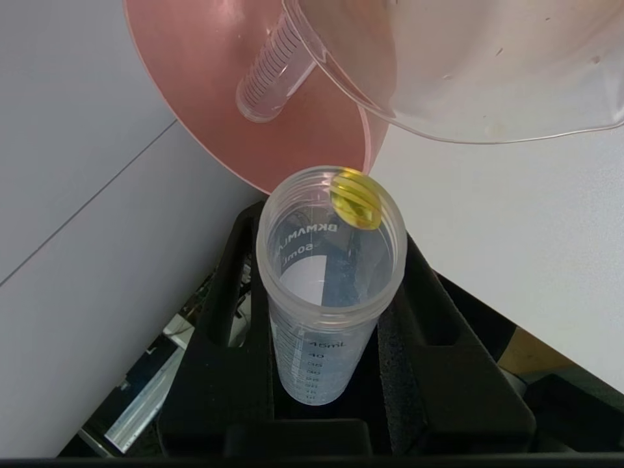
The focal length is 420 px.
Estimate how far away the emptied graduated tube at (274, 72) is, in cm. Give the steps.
Real size ~ 2.7 cm
Endpoints: (255, 60), (298, 86)
Size in pixels = sqrt((298 - 255)**2 + (86 - 60)**2) = 50 px
Distance from the camera = focal length * real size / size in pixels = 420 * 2.7 / 50 = 22.7 cm
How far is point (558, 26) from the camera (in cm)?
17.0
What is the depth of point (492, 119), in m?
0.101
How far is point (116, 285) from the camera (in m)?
0.495
